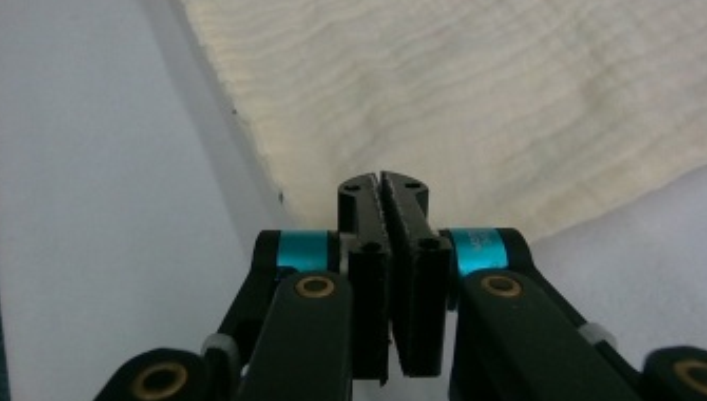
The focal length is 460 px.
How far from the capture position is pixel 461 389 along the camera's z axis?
0.073 m

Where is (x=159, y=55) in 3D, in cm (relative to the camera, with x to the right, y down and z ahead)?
(-7.6, -5.6, 17.4)

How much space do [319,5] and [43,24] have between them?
12.2 centimetres

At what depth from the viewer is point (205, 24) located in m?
0.179

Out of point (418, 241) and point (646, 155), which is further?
point (646, 155)

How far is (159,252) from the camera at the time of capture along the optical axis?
0.134 meters

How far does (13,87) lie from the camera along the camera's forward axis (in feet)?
0.569

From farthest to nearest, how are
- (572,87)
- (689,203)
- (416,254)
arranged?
(572,87) > (689,203) > (416,254)

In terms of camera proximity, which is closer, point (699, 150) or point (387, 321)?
point (387, 321)

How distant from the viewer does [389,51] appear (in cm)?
16.4

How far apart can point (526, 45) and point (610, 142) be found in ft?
0.147

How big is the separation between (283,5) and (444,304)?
0.479 ft

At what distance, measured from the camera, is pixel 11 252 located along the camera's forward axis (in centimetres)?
13.9

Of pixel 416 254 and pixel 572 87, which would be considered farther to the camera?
pixel 572 87

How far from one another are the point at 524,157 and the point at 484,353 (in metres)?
0.088

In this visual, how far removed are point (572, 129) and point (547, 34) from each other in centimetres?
4.1

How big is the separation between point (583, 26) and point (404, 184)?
110 mm

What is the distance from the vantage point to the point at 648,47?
15.5 centimetres

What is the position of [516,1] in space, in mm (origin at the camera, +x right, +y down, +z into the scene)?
(60, -74, 171)

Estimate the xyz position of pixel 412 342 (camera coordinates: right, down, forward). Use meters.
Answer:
(0.010, 0.024, 0.080)

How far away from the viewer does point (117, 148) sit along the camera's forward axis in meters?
0.154

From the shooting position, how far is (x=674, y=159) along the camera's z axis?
0.135 metres

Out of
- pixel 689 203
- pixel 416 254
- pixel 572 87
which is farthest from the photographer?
pixel 572 87
